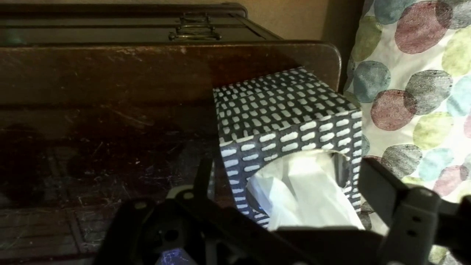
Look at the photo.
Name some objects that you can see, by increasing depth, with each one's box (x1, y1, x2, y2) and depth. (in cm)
patterned tissue box: [213, 67, 362, 226], 21.6 cm
dark wooden dresser: [0, 4, 340, 264], 31.3 cm
polka dot curtain: [344, 0, 471, 202], 81.7 cm

